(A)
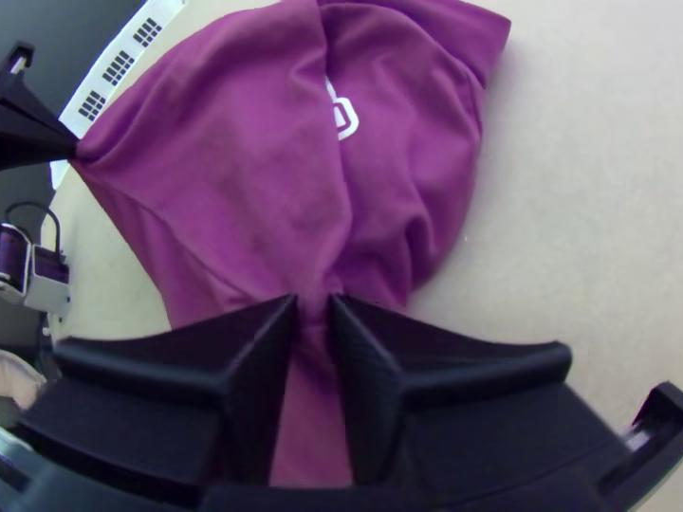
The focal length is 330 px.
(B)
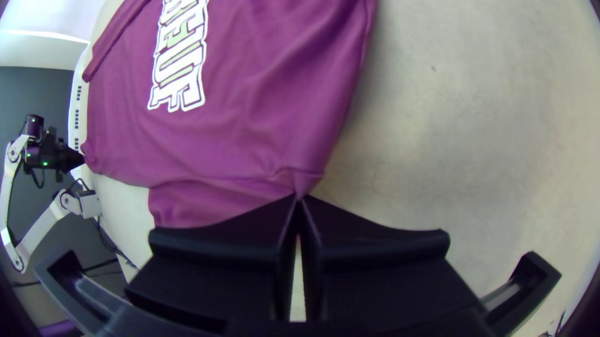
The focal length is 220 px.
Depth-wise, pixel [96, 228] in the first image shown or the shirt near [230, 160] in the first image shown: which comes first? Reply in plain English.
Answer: The shirt near [230, 160] in the first image shown, it seems.
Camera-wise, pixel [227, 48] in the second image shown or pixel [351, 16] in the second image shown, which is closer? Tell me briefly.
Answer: pixel [351, 16] in the second image shown
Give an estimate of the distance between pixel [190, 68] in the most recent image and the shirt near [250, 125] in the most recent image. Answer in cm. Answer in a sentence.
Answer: They're about 9.1 centimeters apart.
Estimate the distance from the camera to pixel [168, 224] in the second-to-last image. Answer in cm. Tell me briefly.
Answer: Around 14.3 centimeters.
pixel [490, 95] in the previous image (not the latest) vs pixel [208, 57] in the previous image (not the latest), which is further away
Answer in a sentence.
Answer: I think pixel [490, 95] in the previous image (not the latest).
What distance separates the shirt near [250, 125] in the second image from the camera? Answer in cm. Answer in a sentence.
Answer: It's roughly 13.6 centimeters from the lens.
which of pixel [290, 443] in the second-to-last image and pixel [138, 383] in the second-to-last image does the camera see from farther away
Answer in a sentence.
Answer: That's pixel [290, 443] in the second-to-last image.
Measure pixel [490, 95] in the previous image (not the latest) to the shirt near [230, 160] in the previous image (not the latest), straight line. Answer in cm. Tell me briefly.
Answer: Somewhere around 14.4 centimeters.
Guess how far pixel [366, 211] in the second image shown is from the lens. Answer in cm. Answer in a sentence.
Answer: Its depth is about 11.9 centimeters.
